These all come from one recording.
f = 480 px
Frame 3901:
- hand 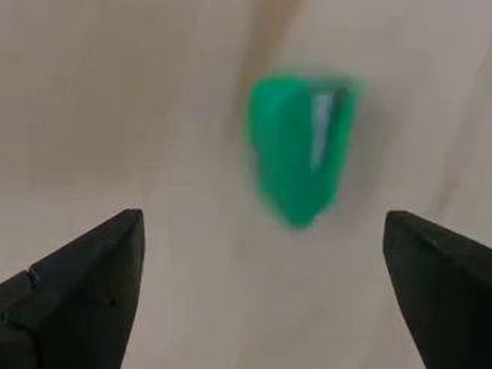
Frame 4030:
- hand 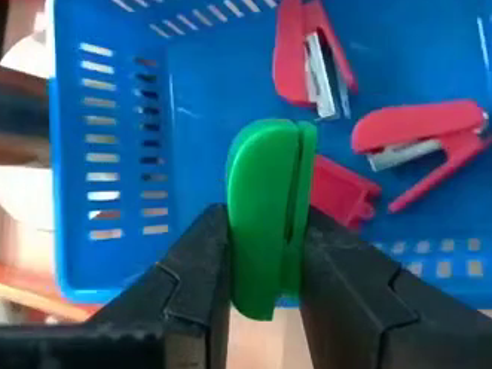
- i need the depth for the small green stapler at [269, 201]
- 0.089m
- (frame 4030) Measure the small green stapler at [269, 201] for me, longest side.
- 0.039m
